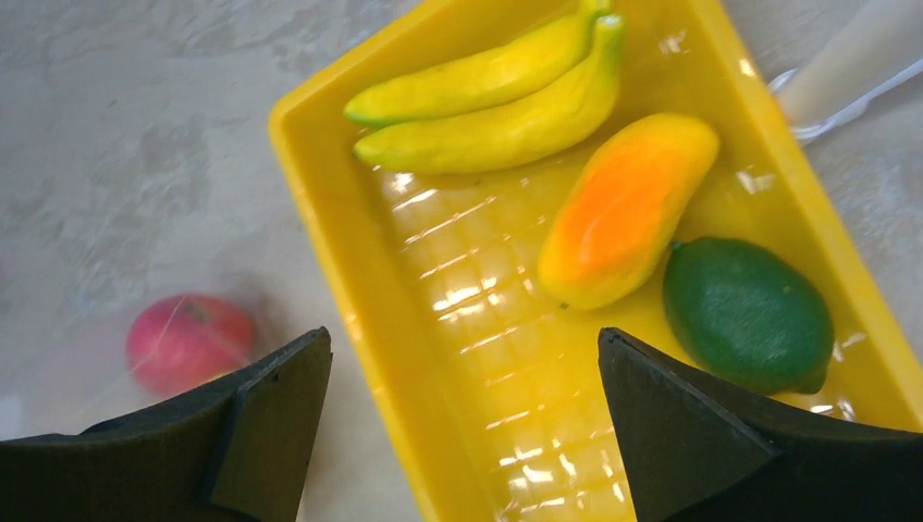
length of the mango at (616, 220):
11.1 cm
the mango at (616, 220) grasp width:
5.5 cm
which nearer the mango at (616, 220) vs the yellow tray:
the mango
the red fruit at (191, 336) to the yellow tray at (479, 358) straight line:
18.9 cm
the red fruit camera distance:
30.6 cm
